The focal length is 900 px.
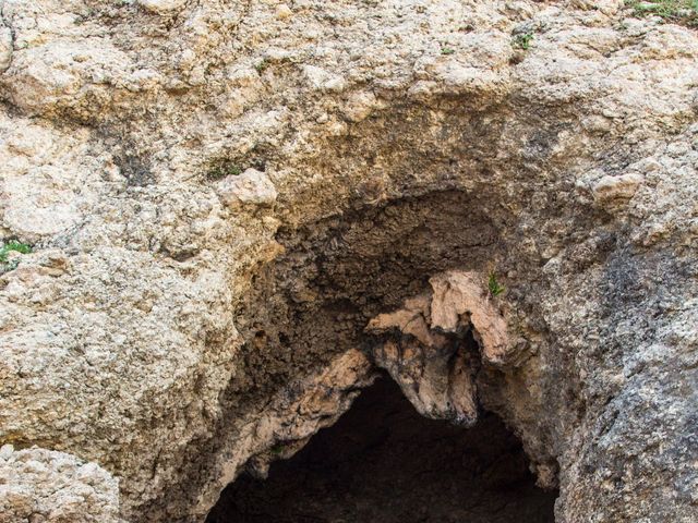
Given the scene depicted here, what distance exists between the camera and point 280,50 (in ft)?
19.9

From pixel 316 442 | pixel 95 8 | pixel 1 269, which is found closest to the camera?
pixel 1 269

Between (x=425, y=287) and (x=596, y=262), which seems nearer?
(x=596, y=262)

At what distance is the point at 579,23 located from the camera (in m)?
6.16

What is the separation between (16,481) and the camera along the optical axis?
4.78 m

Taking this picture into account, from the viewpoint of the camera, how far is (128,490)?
17.9ft

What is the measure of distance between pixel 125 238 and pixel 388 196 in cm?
184

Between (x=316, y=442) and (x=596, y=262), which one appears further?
(x=316, y=442)

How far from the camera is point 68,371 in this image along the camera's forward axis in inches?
199

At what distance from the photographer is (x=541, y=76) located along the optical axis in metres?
5.96

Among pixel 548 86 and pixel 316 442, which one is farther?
pixel 316 442

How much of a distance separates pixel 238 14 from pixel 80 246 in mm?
1938

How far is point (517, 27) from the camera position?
618 centimetres

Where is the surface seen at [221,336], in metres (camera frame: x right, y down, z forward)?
(-0.82, 0.48, 5.86)

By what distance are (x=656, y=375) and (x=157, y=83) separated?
356cm

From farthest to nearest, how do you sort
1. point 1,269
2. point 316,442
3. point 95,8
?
point 316,442 → point 95,8 → point 1,269

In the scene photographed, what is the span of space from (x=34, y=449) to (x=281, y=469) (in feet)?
12.5

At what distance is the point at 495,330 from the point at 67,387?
9.38ft

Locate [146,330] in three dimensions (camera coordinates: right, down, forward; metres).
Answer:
(-1.19, 0.41, 5.33)

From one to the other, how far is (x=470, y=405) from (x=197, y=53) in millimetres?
3200

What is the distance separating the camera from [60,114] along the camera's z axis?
19.1 ft

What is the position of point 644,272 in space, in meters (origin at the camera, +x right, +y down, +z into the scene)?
(1.73, 0.07, 5.30)

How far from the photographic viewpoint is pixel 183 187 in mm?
5719
